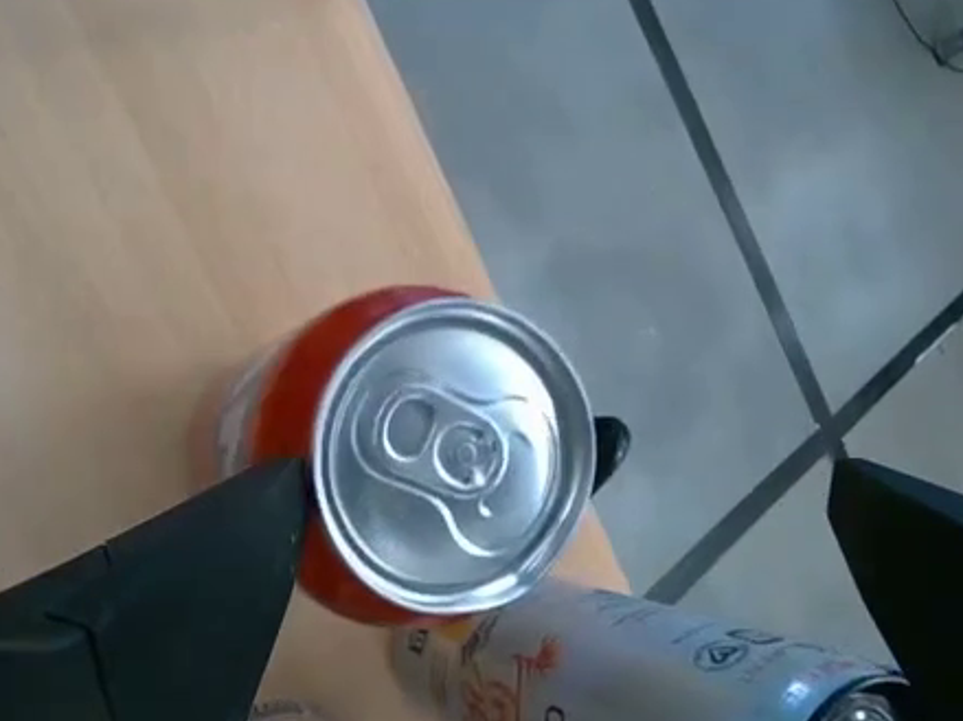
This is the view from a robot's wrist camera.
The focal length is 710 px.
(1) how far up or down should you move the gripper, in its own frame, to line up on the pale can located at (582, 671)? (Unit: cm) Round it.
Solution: 6 centimeters down
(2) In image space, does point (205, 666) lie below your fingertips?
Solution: Yes
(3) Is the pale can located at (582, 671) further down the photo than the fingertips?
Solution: Yes
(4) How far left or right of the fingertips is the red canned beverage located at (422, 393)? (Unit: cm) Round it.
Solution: 3 centimeters to the left
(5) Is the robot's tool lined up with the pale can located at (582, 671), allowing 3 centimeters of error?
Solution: No
